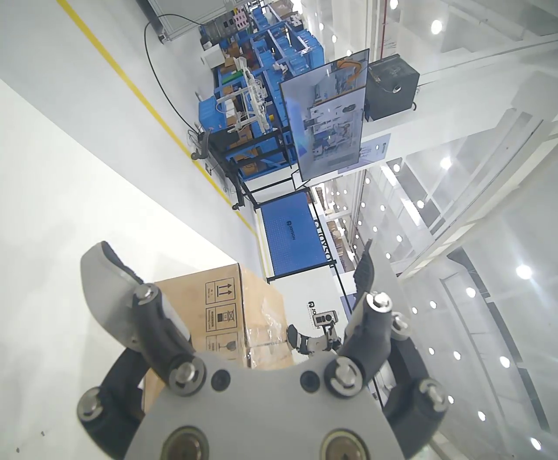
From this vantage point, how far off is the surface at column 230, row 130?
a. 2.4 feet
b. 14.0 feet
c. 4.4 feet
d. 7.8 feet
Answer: d.
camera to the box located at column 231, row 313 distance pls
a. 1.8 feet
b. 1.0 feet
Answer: b.
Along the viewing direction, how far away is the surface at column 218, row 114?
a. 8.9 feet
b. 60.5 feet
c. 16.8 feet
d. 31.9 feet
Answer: a.
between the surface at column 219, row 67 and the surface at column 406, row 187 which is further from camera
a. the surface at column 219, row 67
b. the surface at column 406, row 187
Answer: b.
